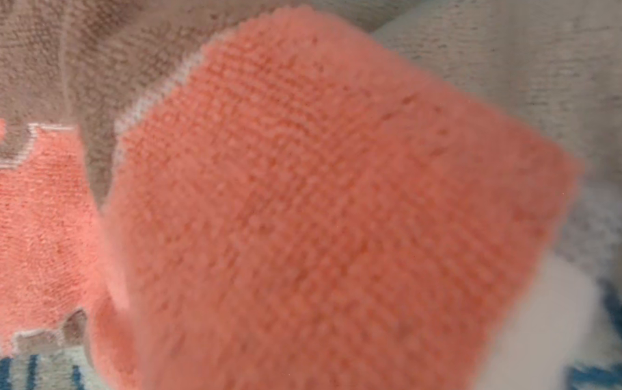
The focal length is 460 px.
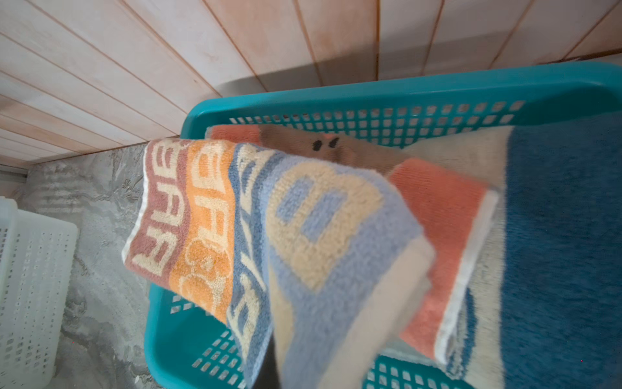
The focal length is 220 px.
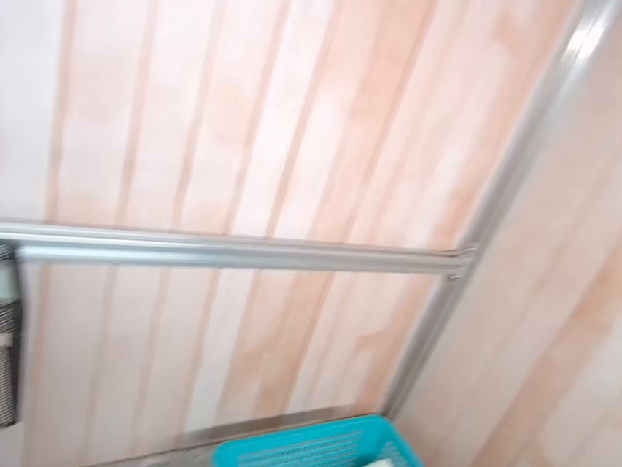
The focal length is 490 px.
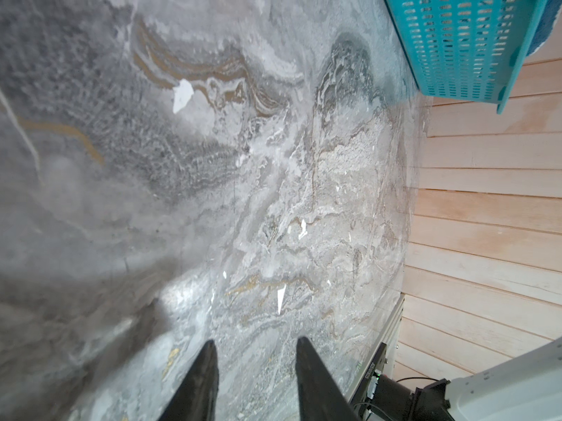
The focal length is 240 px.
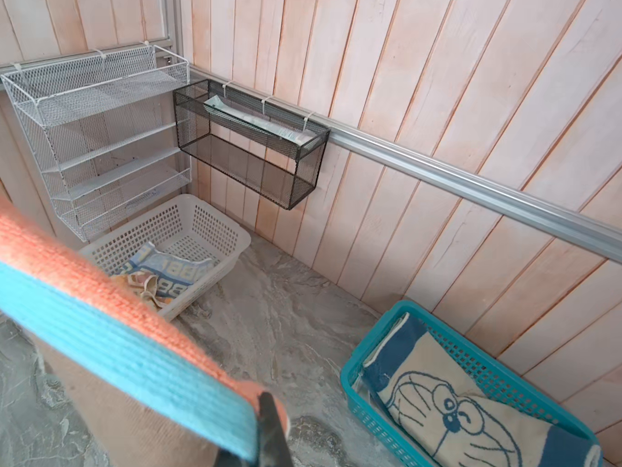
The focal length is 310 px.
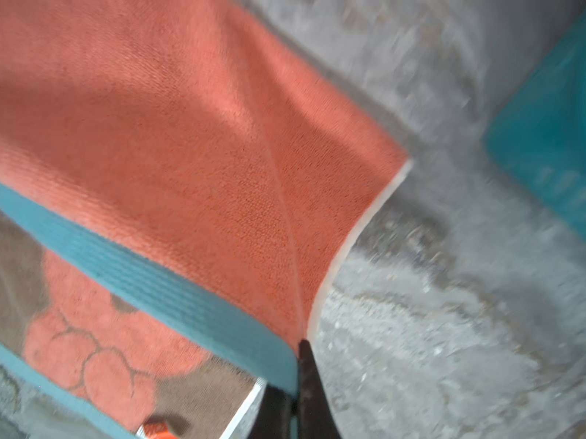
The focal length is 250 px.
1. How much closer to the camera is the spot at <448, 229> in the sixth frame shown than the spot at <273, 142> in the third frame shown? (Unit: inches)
18.9 inches
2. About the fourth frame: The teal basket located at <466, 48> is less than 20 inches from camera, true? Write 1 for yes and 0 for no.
1
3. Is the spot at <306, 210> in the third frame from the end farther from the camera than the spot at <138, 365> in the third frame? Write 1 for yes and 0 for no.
0
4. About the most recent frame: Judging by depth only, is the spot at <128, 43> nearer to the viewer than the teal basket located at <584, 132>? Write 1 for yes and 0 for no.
0
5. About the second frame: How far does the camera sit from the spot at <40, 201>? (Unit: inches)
roughly 20.4 inches
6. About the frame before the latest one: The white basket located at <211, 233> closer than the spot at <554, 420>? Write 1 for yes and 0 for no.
0
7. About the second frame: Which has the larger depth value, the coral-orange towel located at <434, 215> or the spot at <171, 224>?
the spot at <171, 224>
